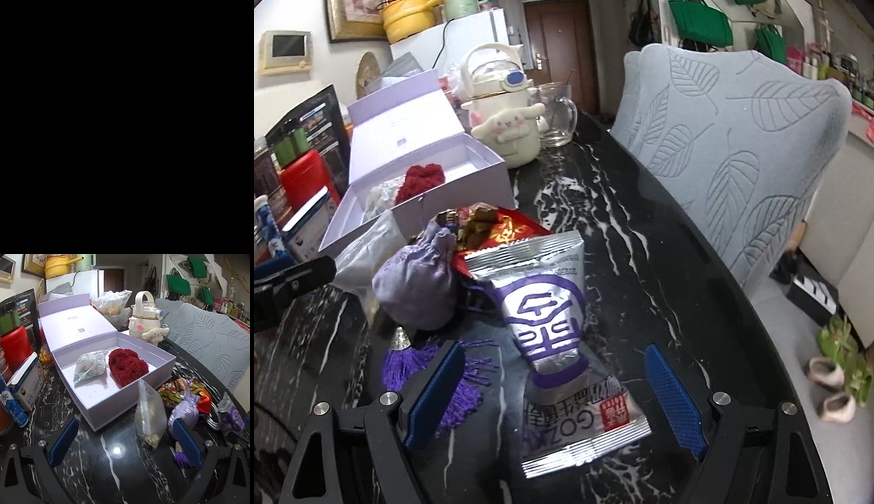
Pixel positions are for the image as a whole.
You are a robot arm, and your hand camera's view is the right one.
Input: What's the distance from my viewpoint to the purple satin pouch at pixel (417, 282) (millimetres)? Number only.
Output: 152
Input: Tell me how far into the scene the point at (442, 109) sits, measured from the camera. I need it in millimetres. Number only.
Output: 429
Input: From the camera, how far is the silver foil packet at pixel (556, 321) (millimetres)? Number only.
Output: 112
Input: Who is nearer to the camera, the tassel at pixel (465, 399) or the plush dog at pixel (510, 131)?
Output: tassel
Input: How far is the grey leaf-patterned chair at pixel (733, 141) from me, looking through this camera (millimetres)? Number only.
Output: 287
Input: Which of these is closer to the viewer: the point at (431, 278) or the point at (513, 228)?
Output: point at (431, 278)
